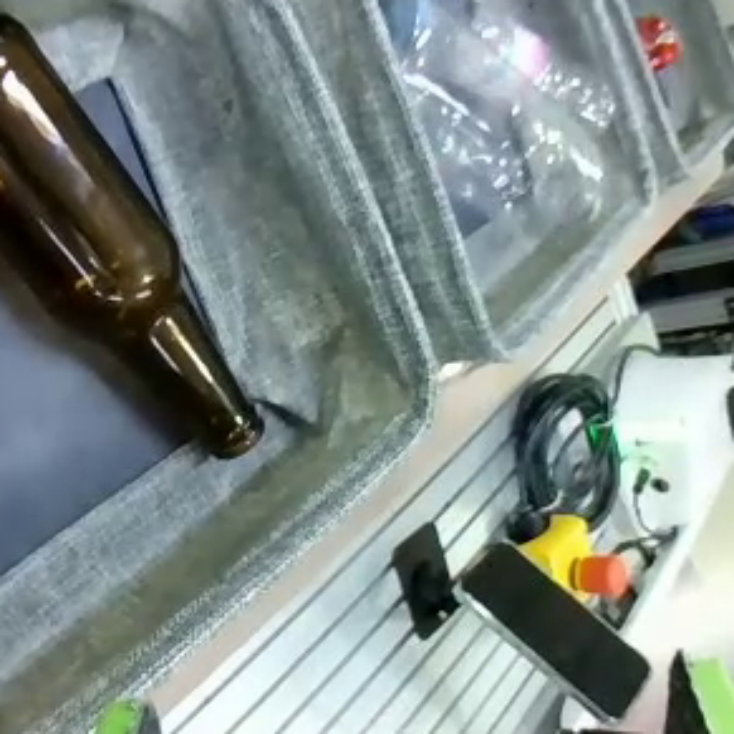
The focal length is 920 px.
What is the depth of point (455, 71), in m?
0.553
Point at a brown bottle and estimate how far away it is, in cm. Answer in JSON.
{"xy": [89, 243], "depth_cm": 31.4}
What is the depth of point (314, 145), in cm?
35.2
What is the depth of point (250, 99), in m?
0.359
